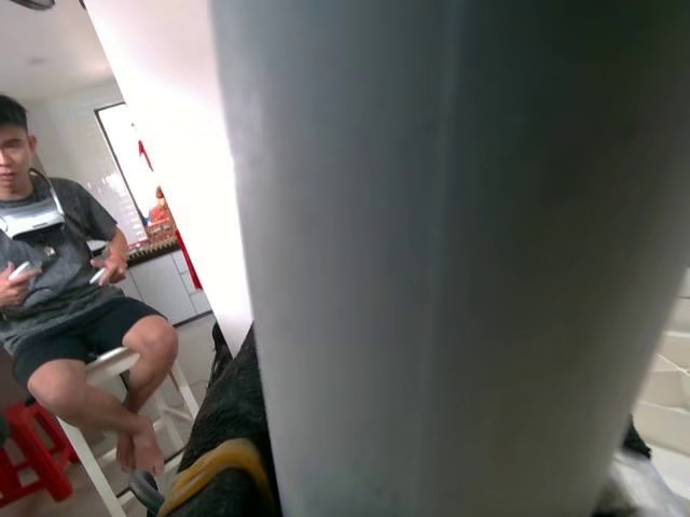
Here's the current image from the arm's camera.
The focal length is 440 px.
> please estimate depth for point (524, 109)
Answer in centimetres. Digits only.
4.2
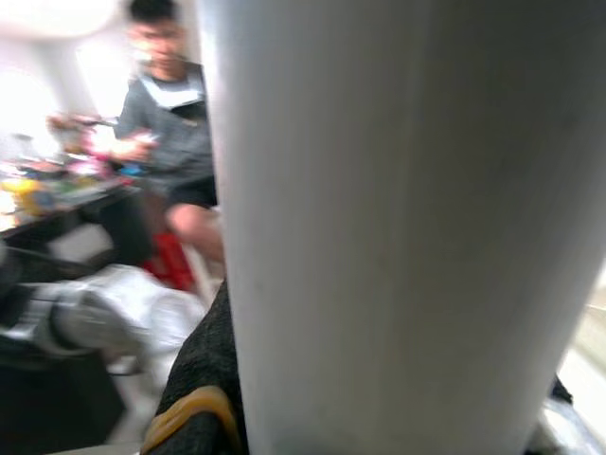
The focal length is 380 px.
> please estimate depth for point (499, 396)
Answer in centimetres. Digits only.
6.1
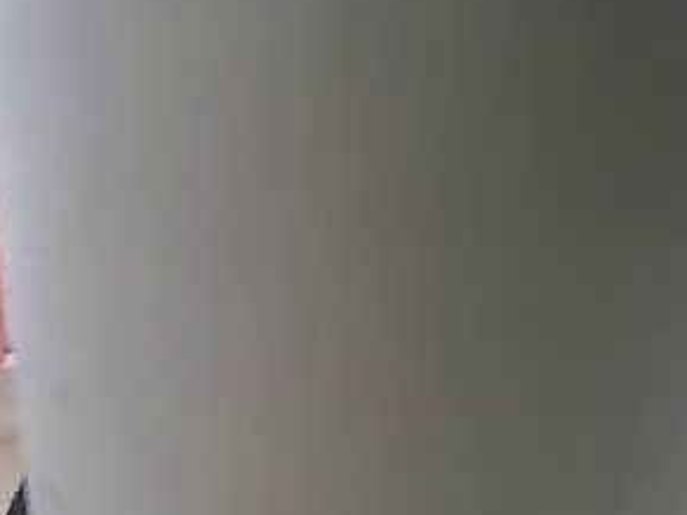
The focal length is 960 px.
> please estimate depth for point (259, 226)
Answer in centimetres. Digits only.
4.7
